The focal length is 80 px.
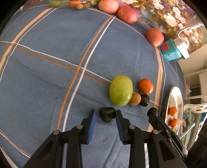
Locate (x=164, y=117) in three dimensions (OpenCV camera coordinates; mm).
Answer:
(165, 74, 164)

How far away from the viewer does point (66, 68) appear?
118 mm

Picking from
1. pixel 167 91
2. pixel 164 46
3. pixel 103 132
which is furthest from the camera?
pixel 164 46

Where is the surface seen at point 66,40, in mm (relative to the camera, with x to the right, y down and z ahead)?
(-76, -101, 121)

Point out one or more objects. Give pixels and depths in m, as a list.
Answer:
- green mango [121,90]: 0.115 m

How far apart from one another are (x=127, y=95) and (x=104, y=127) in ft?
0.222

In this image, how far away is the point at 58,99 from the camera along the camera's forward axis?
0.355 feet

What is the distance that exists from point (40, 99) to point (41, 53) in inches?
3.33

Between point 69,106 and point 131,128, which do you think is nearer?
point 131,128

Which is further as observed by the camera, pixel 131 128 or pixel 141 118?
pixel 141 118

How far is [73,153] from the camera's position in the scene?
0.043 meters

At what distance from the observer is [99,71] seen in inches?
5.46

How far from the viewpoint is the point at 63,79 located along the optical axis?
114 millimetres

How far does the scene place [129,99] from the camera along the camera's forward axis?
121 mm

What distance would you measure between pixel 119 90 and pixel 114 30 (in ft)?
0.551

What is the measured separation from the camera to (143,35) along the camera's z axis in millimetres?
220

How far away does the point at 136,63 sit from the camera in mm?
174

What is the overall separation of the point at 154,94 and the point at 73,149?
216mm
